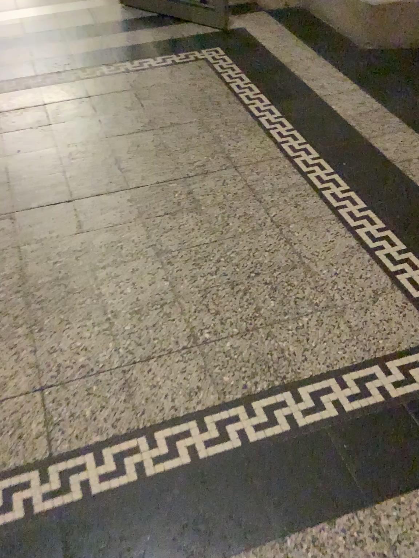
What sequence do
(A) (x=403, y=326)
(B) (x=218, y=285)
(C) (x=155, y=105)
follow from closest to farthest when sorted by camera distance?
(A) (x=403, y=326)
(B) (x=218, y=285)
(C) (x=155, y=105)

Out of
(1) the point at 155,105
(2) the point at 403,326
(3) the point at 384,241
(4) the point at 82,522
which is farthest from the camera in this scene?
(1) the point at 155,105

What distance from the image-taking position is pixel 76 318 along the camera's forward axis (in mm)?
1617

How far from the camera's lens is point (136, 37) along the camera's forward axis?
3237mm

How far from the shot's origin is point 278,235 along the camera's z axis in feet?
6.07

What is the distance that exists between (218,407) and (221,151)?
121 cm

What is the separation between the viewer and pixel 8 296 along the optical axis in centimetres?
170

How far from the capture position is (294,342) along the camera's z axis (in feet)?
4.94

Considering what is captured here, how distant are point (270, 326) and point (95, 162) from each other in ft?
3.55

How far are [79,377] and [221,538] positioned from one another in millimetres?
549

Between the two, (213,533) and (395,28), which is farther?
(395,28)

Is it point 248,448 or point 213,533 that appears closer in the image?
point 213,533

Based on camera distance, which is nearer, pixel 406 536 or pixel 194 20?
pixel 406 536

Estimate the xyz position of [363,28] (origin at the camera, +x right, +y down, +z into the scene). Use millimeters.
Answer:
(776, -1262, 2949)

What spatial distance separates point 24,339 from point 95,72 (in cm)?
179

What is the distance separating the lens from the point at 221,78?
111 inches

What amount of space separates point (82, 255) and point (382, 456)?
1.07 m

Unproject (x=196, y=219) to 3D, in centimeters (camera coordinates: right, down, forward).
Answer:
(-4, -20, 194)

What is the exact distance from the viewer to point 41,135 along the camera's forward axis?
7.99 ft

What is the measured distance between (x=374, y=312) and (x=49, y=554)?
0.99m

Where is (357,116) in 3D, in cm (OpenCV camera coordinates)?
(62, -68, 245)

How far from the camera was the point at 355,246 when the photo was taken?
1.79 meters

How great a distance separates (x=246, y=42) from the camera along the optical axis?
3.13 metres
